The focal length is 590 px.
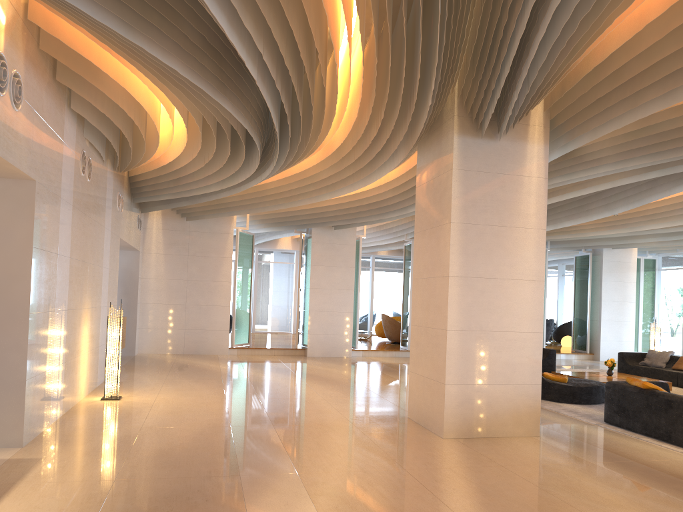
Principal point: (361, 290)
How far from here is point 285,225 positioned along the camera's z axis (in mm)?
16451

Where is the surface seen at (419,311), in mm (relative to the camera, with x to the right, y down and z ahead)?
(750, 274, 7752)

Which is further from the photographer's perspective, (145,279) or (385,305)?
(385,305)

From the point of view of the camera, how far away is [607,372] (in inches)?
475

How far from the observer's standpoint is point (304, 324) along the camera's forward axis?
16.7m

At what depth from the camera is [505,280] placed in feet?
23.1

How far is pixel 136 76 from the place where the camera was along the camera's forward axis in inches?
285

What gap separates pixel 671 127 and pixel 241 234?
11.5 meters

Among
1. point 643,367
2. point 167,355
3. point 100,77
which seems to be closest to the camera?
point 100,77

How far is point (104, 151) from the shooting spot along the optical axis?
9.15m

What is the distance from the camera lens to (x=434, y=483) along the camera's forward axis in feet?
16.7

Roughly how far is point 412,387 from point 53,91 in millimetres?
5446

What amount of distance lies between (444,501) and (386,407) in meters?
4.10

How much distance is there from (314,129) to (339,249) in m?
7.65

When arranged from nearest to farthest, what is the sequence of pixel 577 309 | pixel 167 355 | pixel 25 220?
pixel 25 220 → pixel 167 355 → pixel 577 309

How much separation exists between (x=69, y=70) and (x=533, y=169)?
5.38 m

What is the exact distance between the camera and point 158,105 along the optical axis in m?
8.52

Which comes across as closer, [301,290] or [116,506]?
[116,506]

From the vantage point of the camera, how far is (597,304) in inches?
733

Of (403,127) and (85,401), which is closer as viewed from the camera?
(403,127)

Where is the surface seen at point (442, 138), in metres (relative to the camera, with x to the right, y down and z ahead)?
(0.98, -1.85, 7.22)

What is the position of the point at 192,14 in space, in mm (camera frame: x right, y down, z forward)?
(-1438, -2340, 5016)

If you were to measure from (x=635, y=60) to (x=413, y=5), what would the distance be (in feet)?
8.26
